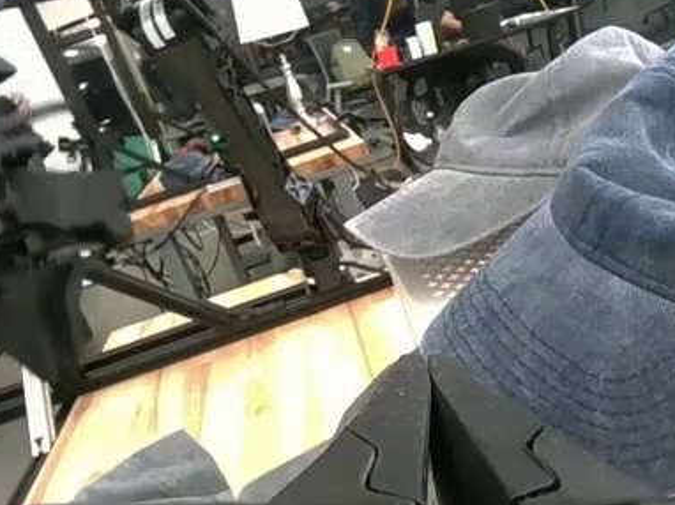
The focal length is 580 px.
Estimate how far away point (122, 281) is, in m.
0.731
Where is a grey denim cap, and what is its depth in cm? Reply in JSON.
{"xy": [523, 117], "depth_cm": 33.3}
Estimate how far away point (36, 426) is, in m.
0.677
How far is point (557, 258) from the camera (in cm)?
21.0
